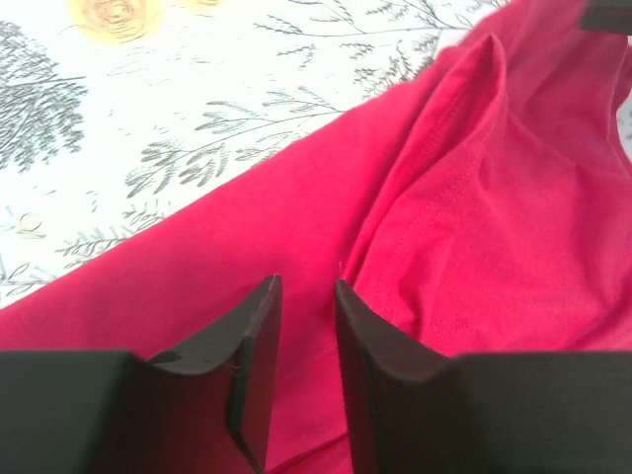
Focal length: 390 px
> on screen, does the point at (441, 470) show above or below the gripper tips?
below
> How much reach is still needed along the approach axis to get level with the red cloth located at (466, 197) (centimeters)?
5.2
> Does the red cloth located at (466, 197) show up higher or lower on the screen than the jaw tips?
higher
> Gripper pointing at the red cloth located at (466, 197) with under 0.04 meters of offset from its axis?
no
